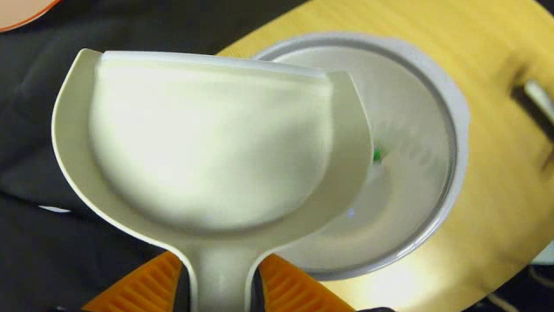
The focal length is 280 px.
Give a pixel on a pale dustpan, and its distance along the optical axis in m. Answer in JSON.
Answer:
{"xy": [214, 140], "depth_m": 0.154}

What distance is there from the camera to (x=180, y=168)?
0.481 feet

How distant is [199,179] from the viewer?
0.149m

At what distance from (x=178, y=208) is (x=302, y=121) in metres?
0.094

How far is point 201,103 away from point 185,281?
0.358ft

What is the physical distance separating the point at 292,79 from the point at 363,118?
0.052m

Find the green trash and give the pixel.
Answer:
(378, 154)

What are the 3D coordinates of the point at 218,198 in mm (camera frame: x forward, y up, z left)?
(151, -27, 32)

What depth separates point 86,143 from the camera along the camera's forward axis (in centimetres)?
13.0

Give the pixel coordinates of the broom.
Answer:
(547, 109)

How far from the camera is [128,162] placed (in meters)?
0.138

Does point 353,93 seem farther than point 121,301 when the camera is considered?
Yes

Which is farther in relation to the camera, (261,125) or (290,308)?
(261,125)

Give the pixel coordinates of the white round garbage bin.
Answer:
(427, 140)

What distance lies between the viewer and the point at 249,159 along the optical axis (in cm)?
15.9

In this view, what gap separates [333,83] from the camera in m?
0.179

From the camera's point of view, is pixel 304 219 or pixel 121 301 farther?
pixel 304 219

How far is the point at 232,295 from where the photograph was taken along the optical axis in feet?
0.348

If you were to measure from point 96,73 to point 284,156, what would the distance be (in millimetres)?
131

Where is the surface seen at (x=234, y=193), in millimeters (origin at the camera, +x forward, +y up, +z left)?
(154, -24, 23)

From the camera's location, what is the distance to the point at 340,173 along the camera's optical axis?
16.2 cm
